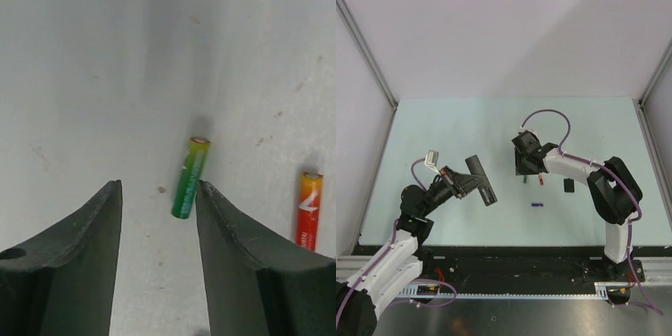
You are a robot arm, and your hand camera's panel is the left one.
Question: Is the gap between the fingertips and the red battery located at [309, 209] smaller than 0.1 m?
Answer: yes

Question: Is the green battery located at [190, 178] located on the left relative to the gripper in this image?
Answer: no

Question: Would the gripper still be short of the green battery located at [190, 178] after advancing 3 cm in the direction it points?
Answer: no

